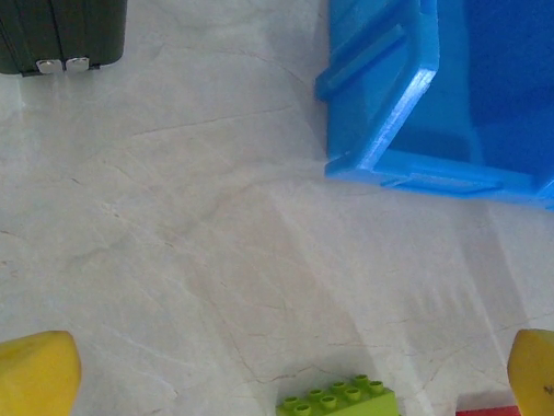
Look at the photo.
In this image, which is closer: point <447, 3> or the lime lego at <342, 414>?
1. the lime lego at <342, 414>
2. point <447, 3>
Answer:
1
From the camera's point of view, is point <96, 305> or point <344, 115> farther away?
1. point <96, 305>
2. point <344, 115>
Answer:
2
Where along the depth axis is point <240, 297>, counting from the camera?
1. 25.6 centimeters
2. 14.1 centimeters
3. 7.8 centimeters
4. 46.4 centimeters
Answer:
1
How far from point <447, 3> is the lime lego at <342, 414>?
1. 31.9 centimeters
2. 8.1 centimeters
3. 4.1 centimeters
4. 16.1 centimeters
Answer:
1
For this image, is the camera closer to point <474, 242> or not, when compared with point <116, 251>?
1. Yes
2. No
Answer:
2
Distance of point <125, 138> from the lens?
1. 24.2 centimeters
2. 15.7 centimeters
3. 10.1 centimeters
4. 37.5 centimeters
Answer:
1
